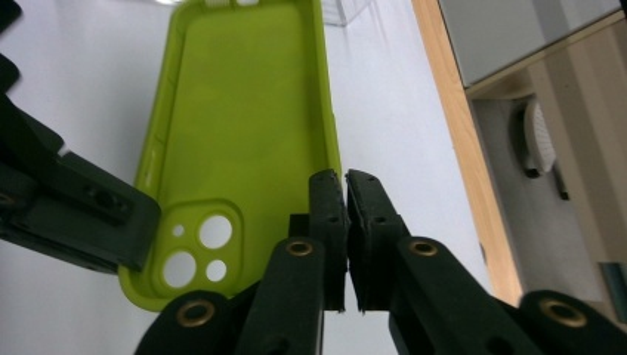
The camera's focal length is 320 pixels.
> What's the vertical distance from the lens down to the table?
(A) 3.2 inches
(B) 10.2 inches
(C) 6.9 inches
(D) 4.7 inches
B
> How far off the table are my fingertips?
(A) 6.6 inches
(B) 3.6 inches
A
